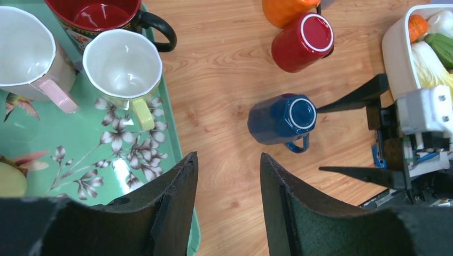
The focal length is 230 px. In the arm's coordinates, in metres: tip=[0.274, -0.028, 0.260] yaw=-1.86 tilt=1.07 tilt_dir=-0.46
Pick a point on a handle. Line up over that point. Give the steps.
Handle: pixel (140, 109)
Spot straight below the gripper: (183, 162)
Gap right in the image ≈ -0.065 m
Gap up in the image ≈ 0.060 m
Image right, in the arm's axes = (cos(yaw), sin(yaw)) = (cos(-1.86), sin(-1.86)) = (-0.285, -0.958)
Image up, in the arm's axes = (-sin(yaw), cos(yaw)) = (0.958, -0.285)
Move = gap right × image right + gap up × image up = -0.065 × (-0.285, -0.958) + 0.060 × (0.958, -0.285) = (0.076, 0.045) m
New position = tip + move = (0.274, -0.028) + (0.076, 0.045) = (0.350, 0.017) m
Distance to move = √(0.076² + 0.045²) = 0.088 m
Lined up already (within 0.02 m)? 0.088 ≥ 0.02, so no
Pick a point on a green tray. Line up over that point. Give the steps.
Green tray: pixel (65, 145)
Spot straight below the gripper: (183, 162)
Gap right in the image ≈ -0.170 m
Gap up in the image ≈ 0.020 m
Image right, in the arm's axes = (cos(yaw), sin(yaw)) = (cos(-1.86), sin(-1.86)) = (-0.285, -0.958)
Image up, in the arm's axes = (-sin(yaw), cos(yaw)) = (0.958, -0.285)
Move = gap right × image right + gap up × image up = -0.170 × (-0.285, -0.958) + 0.020 × (0.958, -0.285) = (0.068, 0.157) m
New position = tip + move = (0.274, -0.028) + (0.068, 0.157) = (0.342, 0.129) m
Distance to move = √(0.068² + 0.157²) = 0.171 m
Lined up already (within 0.02 m)? 0.171 ≥ 0.02, so no
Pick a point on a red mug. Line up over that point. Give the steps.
Red mug: pixel (302, 45)
Spot straight below the gripper: (183, 162)
Gap right in the image ≈ 0.183 m
Gap up in the image ≈ 0.203 m
Image right, in the arm's axes = (cos(yaw), sin(yaw)) = (cos(-1.86), sin(-1.86)) = (-0.285, -0.958)
Image up, in the arm's axes = (-sin(yaw), cos(yaw)) = (0.958, -0.285)
Move = gap right × image right + gap up × image up = 0.183 × (-0.285, -0.958) + 0.203 × (0.958, -0.285) = (0.142, -0.233) m
New position = tip + move = (0.274, -0.028) + (0.142, -0.233) = (0.416, -0.261) m
Distance to move = √(0.142² + (-0.233)²) = 0.273 m
Lined up already (within 0.02 m)? 0.273 ≥ 0.02, so no
